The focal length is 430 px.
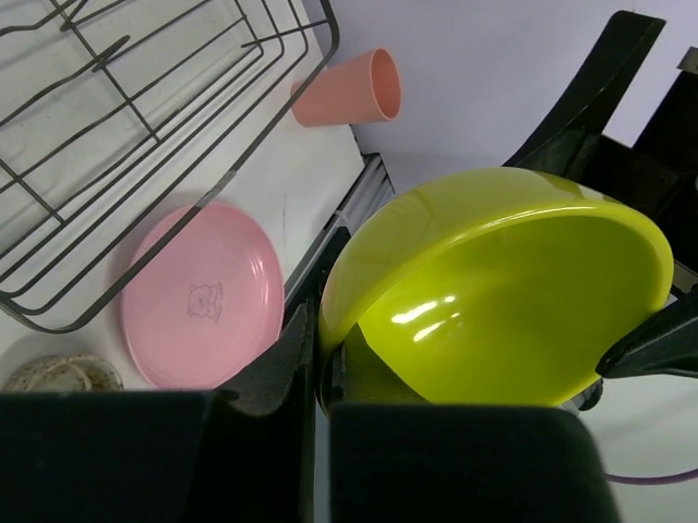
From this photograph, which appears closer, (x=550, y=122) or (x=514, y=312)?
(x=514, y=312)

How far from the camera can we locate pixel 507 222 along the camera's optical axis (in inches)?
3.70

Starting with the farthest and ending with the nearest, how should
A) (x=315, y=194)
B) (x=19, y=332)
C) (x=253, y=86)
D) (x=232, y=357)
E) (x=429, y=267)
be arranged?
(x=315, y=194)
(x=253, y=86)
(x=232, y=357)
(x=19, y=332)
(x=429, y=267)

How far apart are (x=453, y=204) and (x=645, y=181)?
0.143m

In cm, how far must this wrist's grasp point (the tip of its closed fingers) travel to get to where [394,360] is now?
3.7

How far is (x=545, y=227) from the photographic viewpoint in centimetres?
14.3

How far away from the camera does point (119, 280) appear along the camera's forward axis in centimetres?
35.9

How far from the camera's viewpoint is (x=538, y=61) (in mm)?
567

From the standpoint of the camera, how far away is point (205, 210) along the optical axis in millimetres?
422

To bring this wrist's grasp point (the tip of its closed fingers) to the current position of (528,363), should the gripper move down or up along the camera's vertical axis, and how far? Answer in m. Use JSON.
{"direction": "down", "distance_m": 0.021}

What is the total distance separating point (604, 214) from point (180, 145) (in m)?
0.400

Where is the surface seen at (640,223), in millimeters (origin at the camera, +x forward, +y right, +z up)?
(107, 75, 10)

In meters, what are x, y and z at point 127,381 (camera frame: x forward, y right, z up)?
(0.368, -0.192, -0.102)

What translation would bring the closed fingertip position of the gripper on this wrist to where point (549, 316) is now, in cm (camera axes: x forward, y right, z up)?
(1.5, 8.4, -0.2)

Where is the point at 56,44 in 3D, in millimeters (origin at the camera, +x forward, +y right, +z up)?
(318, -219, 166)

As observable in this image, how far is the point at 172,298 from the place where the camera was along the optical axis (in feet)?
1.325

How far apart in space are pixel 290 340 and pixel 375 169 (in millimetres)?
687

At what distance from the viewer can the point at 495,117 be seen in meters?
0.643

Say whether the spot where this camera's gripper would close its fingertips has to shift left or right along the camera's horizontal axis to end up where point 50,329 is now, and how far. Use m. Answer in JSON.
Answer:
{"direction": "left", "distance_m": 0.216}

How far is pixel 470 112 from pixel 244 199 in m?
0.382

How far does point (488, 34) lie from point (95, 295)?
0.563 m

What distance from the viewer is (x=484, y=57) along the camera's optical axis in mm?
589

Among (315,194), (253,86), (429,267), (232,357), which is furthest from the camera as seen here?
(315,194)

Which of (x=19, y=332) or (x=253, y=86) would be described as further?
(x=253, y=86)

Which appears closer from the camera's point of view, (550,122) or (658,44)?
(550,122)

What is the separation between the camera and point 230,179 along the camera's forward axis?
0.472 meters

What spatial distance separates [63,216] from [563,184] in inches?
13.69
